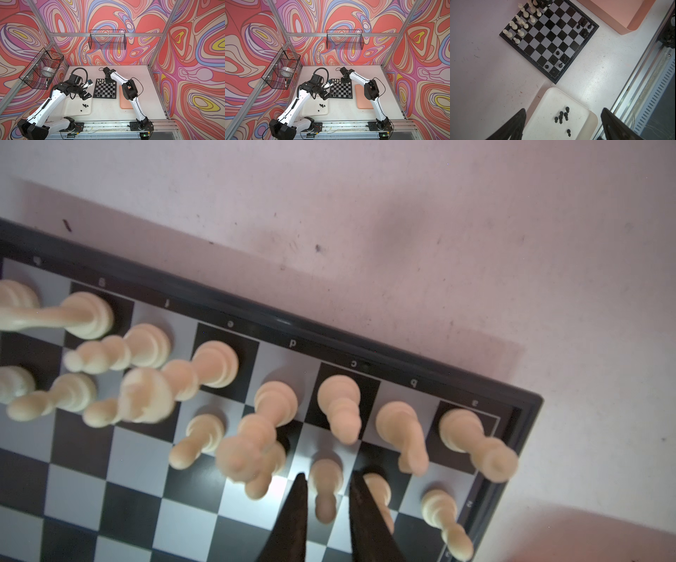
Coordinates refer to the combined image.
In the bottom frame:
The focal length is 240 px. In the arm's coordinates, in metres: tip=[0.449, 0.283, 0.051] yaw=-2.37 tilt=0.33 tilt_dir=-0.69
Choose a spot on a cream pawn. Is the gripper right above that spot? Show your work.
Cream pawn: pixel (326, 483)
Going straight down, the gripper lands at: (324, 486)
Offset right in the image ≈ 0.001 m
Offset up in the image ≈ -0.001 m
Image right, in the arm's axes = (cos(yaw), sin(yaw)) = (cos(-2.37), sin(-2.37)) = (-0.717, -0.697)
Image up, in the arm's axes = (-sin(yaw), cos(yaw)) = (0.697, -0.717)
Move = offset right × image right + offset up × image up = 0.001 × (-0.717, -0.697) + (-0.001) × (0.697, -0.717) = (-0.001, 0.000) m
Goal = tip + move = (0.449, 0.283) + (-0.001, 0.000) = (0.448, 0.283) m
Length of the move = √((-0.001)² + 0.000²) = 0.001 m
Lined up (within 0.02 m)? 0.001 < 0.02, so yes
